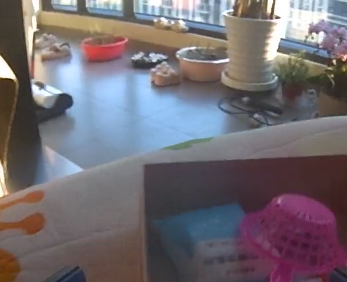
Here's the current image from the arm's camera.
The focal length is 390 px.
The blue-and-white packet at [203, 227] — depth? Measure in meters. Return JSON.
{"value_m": 0.274}

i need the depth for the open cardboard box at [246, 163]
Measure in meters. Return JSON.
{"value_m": 0.319}

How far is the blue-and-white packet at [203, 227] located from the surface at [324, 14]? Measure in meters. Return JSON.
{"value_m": 2.077}

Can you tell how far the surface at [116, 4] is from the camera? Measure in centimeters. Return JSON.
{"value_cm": 324.4}

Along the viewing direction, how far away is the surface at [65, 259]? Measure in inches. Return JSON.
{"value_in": 12.2}

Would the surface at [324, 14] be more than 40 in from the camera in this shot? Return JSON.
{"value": true}

